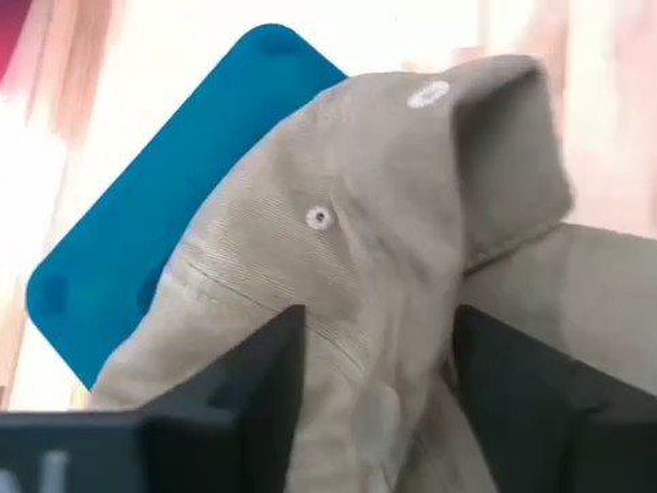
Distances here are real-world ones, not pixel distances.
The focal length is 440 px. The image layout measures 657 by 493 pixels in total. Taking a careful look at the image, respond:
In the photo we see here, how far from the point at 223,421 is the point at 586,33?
286mm

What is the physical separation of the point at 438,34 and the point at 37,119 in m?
0.278

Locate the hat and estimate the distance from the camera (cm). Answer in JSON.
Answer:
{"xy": [378, 234], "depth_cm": 12.4}

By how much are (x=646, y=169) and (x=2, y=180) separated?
0.408 metres

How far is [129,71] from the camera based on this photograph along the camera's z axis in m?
0.305

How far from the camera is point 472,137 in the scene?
0.127 meters

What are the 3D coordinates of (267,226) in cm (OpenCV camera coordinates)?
(-1.9, -0.6, 14.1)

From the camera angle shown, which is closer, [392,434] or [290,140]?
[392,434]

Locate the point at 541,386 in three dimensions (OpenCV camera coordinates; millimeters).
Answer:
(32, 21, 66)

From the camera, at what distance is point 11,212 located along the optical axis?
0.309 metres

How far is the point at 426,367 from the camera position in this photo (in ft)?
0.378

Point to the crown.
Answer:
[371,358]

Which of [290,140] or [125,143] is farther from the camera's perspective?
[125,143]

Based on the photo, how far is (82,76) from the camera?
0.312 m

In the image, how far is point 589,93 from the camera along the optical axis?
0.791 feet

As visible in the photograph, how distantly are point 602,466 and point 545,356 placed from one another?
0.89 inches

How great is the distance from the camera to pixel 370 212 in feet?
0.410

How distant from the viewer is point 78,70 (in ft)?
1.029
